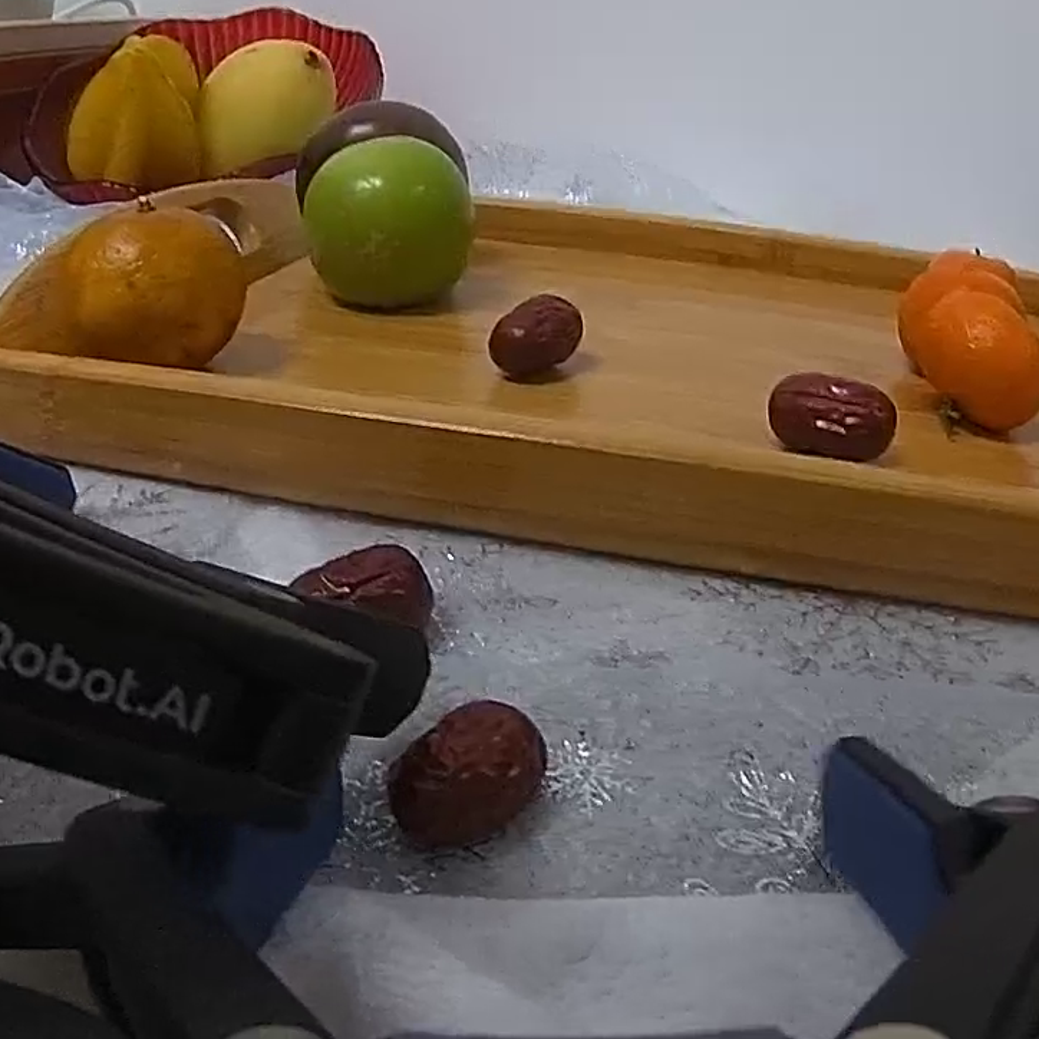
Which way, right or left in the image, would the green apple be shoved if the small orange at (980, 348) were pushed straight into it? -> left
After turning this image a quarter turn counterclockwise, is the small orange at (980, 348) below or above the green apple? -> above
